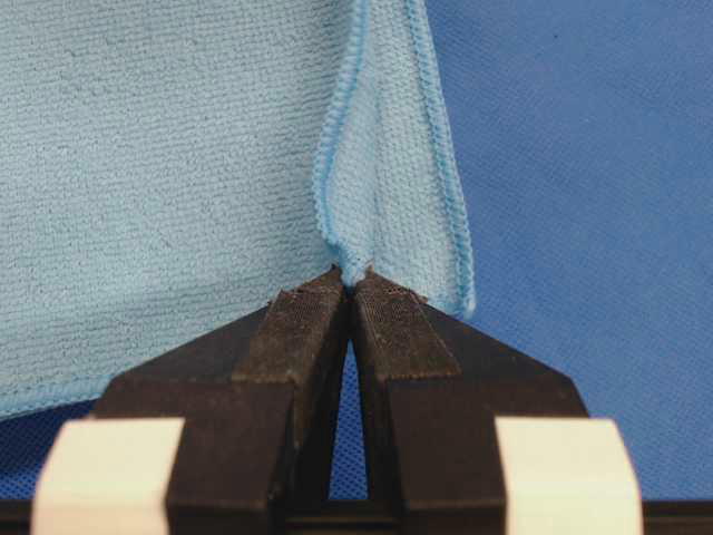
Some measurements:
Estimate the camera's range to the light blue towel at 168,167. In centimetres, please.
19 centimetres from the camera.

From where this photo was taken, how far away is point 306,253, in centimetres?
That's 18 centimetres.

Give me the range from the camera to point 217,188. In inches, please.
It's roughly 7 inches from the lens.

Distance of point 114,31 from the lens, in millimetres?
Approximately 184 millimetres.

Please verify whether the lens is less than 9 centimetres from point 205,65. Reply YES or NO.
NO.

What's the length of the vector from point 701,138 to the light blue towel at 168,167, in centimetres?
I get 14 centimetres.

